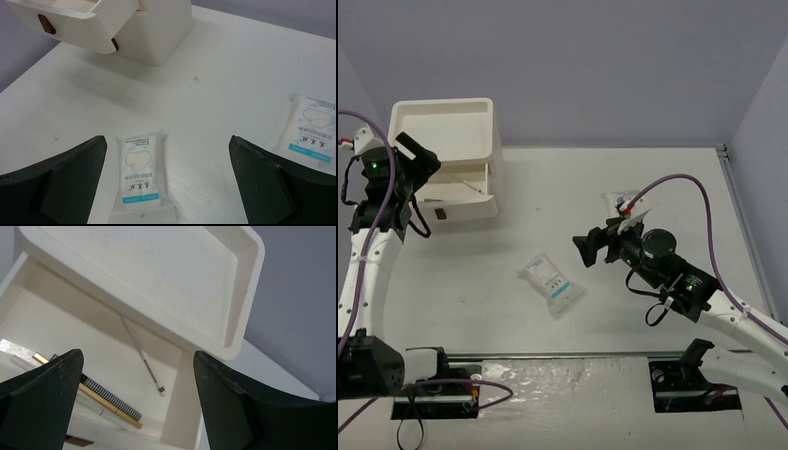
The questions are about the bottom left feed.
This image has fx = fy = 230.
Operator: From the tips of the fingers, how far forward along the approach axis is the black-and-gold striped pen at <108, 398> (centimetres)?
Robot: It's 2.5 centimetres.
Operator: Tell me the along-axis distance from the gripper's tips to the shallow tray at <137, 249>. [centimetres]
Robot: 14.7 centimetres along the approach axis.
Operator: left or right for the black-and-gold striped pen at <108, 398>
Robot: The answer is left.
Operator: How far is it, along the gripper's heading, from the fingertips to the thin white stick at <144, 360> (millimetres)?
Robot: I'd say 82 millimetres.
